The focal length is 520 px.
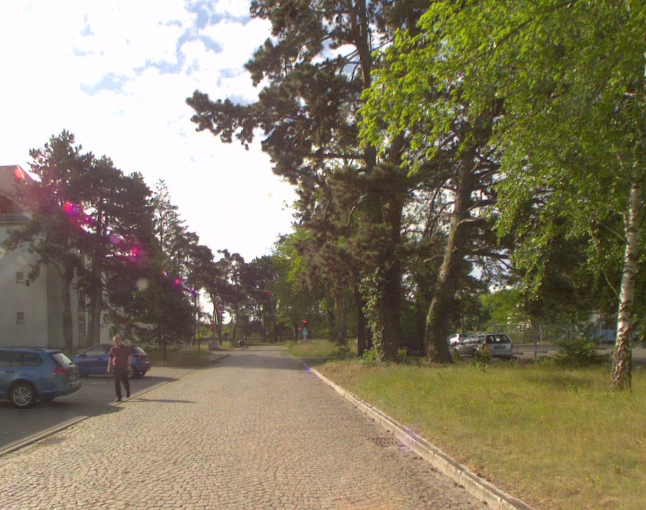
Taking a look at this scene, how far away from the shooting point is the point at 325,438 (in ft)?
25.2

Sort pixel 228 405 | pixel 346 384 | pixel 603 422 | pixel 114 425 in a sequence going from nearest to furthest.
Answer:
pixel 603 422, pixel 114 425, pixel 228 405, pixel 346 384

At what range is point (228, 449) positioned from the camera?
22.1ft

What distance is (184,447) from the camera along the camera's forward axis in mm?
6853

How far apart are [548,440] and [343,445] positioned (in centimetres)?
260

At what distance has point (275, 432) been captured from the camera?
8.03 metres

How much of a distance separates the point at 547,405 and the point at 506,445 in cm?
323

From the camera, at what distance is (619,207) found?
1154cm

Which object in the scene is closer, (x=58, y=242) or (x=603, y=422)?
(x=603, y=422)

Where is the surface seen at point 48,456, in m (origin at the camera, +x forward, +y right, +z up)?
(6.41, -3.78, -2.70)

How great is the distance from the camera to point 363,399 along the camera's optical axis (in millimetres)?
11993

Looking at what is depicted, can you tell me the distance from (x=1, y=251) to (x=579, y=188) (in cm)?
4670

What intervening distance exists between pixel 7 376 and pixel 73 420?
300cm

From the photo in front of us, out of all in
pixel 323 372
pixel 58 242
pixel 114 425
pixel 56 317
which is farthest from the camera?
pixel 56 317

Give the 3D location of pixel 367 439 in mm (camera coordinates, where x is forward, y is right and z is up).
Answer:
(7845, 668, -2811)

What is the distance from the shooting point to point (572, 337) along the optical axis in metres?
20.0

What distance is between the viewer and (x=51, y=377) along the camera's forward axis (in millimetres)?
11693

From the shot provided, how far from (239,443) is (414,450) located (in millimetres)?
2481

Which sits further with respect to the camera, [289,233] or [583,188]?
[289,233]

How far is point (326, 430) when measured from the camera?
8374 millimetres

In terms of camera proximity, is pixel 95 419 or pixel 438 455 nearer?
pixel 438 455

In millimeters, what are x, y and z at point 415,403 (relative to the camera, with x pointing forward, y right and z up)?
(9541, 1658, -2715)

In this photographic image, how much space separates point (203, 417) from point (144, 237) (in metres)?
35.3
